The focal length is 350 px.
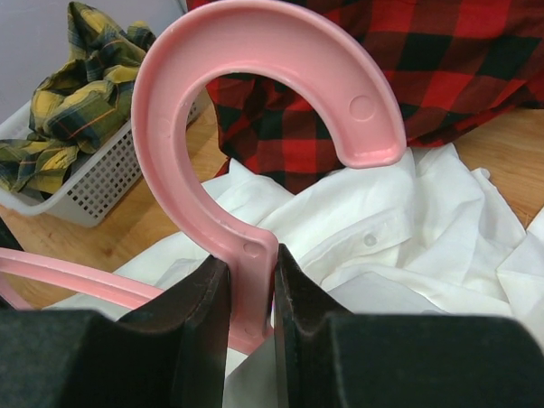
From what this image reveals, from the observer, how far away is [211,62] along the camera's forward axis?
9.6 centimetres

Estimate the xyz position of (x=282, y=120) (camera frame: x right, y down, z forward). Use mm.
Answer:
(12, -95, 403)

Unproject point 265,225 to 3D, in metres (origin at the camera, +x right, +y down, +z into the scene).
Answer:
(-0.007, 0.022, 0.368)

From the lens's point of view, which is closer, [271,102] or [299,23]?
[299,23]

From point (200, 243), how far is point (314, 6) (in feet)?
0.90

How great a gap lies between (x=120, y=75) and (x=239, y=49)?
45.3 cm

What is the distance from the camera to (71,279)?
0.17 metres

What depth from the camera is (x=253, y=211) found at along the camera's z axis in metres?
0.39

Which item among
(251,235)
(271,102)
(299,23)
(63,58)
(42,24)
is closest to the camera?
(299,23)

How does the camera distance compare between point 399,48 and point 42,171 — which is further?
point 42,171

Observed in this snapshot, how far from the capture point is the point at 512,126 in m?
0.44

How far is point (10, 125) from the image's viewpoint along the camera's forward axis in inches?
22.52

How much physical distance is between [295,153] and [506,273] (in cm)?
24.2

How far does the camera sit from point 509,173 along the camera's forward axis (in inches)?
15.86

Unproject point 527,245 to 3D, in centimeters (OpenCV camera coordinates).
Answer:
(23.8, 3.9, 32.6)

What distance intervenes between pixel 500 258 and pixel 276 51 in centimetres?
30.7

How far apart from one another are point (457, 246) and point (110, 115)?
1.390 feet

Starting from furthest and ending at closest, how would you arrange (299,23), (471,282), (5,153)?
(5,153), (471,282), (299,23)

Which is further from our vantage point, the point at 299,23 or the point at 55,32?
the point at 55,32

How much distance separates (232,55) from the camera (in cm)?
9.5

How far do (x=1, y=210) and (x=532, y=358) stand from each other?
765mm

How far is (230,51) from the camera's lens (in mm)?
94

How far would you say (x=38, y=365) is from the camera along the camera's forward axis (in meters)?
0.03
